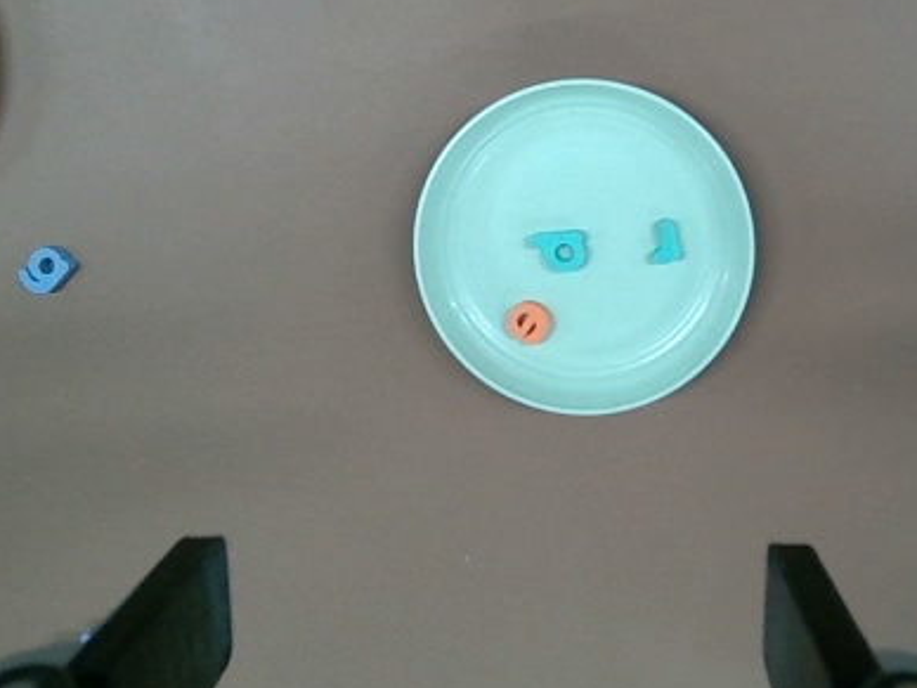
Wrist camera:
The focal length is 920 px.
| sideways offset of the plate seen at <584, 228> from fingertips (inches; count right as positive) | 1.0 |
